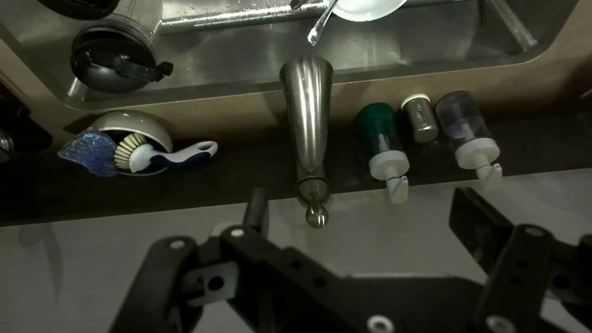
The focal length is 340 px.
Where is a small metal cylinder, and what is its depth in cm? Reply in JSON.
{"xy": [416, 107], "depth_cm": 54.1}
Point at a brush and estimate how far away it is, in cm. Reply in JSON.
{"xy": [136, 154], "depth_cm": 53.2}
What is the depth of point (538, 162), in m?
0.584
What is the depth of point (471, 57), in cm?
53.7
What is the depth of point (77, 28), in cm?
45.4
